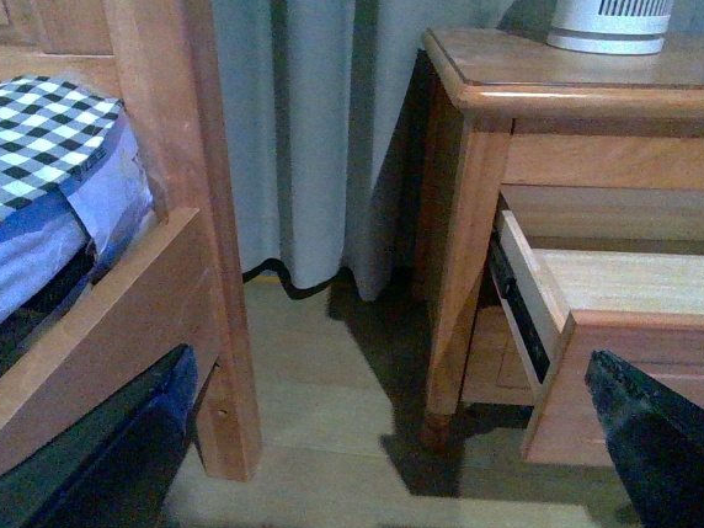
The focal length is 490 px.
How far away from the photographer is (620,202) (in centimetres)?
45.1

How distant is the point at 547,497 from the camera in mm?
616

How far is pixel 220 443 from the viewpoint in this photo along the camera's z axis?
584mm

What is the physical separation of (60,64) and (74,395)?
0.264 meters

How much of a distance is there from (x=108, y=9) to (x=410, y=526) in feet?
1.966

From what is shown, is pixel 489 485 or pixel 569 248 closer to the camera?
pixel 569 248

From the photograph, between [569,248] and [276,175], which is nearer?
[569,248]

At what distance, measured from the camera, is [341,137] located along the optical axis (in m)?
0.810

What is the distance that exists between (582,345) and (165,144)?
33.0 centimetres

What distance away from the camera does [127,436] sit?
0.075 metres

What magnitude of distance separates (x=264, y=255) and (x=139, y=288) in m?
0.640

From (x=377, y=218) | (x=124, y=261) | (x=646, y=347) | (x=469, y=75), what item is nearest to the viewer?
(x=646, y=347)

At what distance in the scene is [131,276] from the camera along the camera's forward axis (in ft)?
1.043

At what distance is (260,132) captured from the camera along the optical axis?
2.700ft

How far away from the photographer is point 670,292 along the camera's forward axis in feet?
1.265

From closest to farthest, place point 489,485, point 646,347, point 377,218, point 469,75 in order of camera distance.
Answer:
point 646,347 < point 469,75 < point 489,485 < point 377,218

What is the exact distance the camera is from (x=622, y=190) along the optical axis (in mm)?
445

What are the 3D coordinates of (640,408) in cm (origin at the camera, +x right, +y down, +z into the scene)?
(5.0, 2.5, 8.6)

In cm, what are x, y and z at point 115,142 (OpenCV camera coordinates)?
(-16.8, -8.6, 34.4)

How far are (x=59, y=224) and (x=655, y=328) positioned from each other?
340mm

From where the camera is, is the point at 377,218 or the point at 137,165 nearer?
the point at 137,165

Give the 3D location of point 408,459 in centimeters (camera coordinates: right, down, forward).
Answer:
(7.5, 26.3, 66.0)

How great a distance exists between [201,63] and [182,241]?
14.0cm
